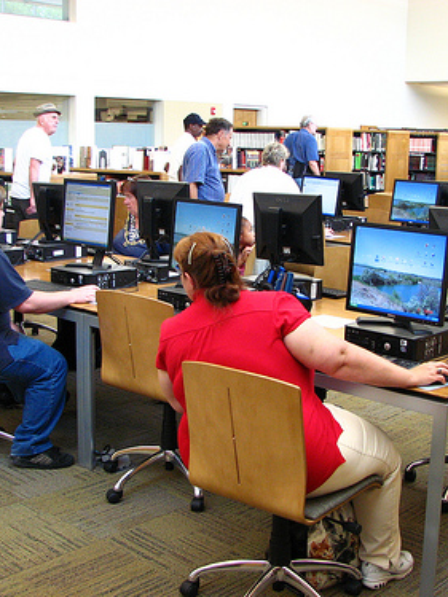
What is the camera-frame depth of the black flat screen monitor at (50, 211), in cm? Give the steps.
Edge pixels: (48, 183), (48, 240)
Actual size parallel to the image plane ~ 34.3 cm
Apparent size = 240 - 183 = 57 px
Focal length ~ 790 px
Distance = focal length * actual size / apparent size = 790 * 34.3 / 57 = 475.4 cm
